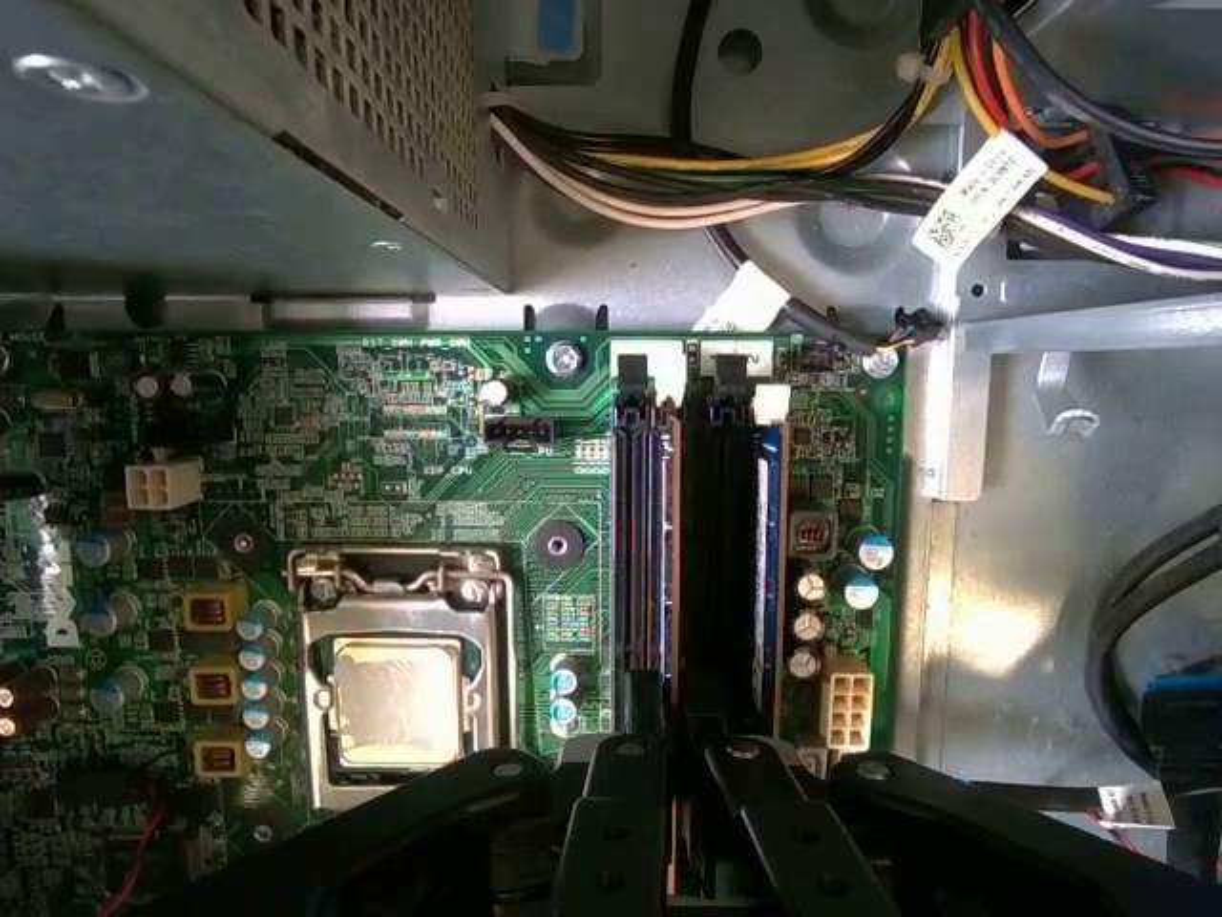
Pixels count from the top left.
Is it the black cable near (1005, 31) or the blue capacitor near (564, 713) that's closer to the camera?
The black cable.
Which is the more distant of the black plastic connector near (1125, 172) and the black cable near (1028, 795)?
The black cable.
